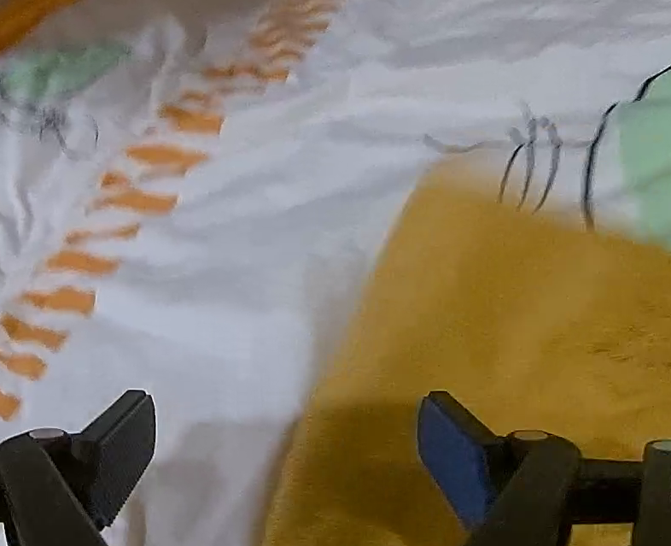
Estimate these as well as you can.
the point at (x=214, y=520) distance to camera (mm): 231
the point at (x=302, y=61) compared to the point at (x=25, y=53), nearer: point at (x=302, y=61)
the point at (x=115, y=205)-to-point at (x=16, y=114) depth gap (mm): 88
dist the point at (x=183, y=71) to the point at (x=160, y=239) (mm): 240
